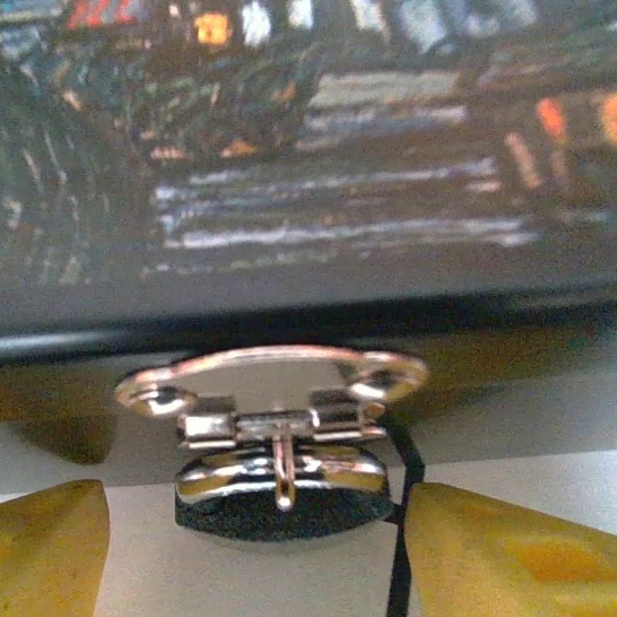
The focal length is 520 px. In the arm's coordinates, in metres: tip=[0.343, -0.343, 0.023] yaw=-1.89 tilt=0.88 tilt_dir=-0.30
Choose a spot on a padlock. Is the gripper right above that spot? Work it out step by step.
Padlock: pixel (284, 478)
Where the gripper would land: (256, 508)
Offset right in the image ≈ 0.005 m
Offset up in the image ≈ 0.003 m
Image right, in the arm's axes = (cos(yaw), sin(yaw)) = (cos(-1.89), sin(-1.89)) = (-0.314, -0.949)
Image up, in the arm's axes = (-sin(yaw), cos(yaw)) = (0.949, -0.314)
Move = offset right * image right + offset up * image up = 0.005 * (-0.314, -0.949) + 0.003 * (0.949, -0.314) = (0.001, -0.006) m
Goal = tip + move = (0.343, -0.343) + (0.001, -0.006) = (0.344, -0.349) m
Length of the move = sqrt(0.001^2 + (-0.006)^2) = 0.006 m
Lined up (within 0.02 m)? 0.006 < 0.02, so yes
